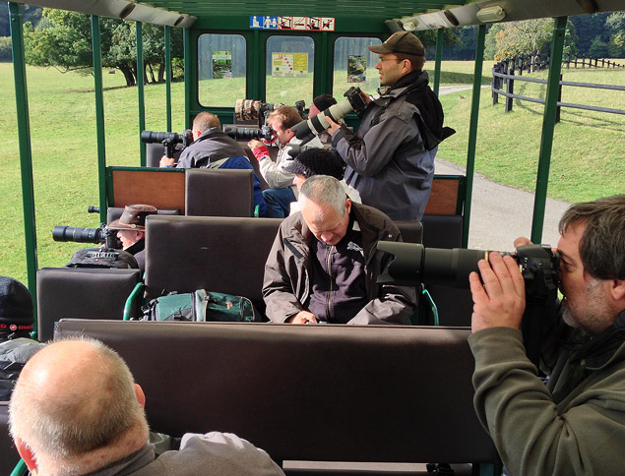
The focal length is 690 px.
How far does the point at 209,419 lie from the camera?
86.6 inches

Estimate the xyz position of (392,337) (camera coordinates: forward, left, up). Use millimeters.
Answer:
(2148, -246, -309)

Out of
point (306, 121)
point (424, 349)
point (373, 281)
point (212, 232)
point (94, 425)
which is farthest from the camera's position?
point (306, 121)

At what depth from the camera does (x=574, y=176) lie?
635 inches

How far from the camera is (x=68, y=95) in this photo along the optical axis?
990 inches

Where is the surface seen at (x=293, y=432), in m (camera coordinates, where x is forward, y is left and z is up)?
(2.22, 0.06, -0.62)

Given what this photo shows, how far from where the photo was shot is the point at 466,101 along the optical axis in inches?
863

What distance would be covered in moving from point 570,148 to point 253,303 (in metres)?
14.6

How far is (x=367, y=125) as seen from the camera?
418cm

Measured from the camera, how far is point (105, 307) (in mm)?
3494

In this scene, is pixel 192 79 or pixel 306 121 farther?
pixel 192 79

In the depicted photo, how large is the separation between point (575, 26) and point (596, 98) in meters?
2.50

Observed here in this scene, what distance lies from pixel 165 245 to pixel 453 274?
2391 millimetres

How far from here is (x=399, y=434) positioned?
221cm

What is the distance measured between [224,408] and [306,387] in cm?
27

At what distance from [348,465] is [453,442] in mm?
517

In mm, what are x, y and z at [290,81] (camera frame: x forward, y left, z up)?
(9836, 311, 2247)

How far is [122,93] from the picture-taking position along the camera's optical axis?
87.0 ft

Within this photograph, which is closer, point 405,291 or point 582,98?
point 405,291

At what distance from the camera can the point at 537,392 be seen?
1.45 m

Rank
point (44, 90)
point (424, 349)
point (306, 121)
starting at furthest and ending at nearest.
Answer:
point (44, 90)
point (306, 121)
point (424, 349)

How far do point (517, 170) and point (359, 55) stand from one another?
8.61 m

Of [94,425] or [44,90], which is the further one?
[44,90]
